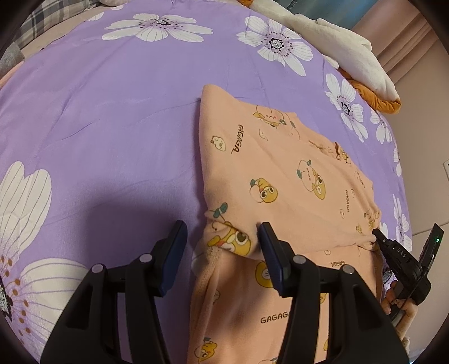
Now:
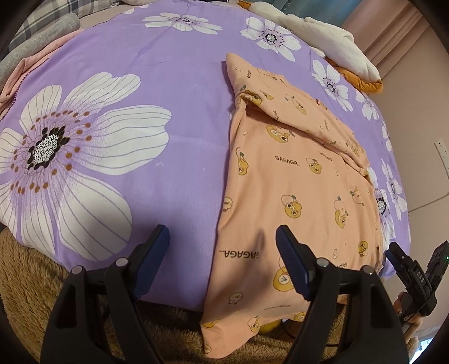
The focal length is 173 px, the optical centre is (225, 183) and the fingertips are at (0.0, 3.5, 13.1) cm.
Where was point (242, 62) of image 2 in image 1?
[229, 104]
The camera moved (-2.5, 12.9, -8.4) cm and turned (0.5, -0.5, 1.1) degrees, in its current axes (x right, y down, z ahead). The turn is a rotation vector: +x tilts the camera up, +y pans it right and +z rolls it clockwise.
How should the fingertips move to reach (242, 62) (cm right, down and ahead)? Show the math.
Same point in image 1: (229, 104)
Lens distortion: too large to triangulate
Depth: about 23.1 cm
Right of the camera: about 2.8 cm
Down from the camera: about -19.7 cm
From the fingertips = (right, down, depth) - fingertips = (2.8, -19.7, 23.1) - (0.0, 3.5, 13.1) = (2.8, -23.2, 10.0) cm
Between the fingers? no
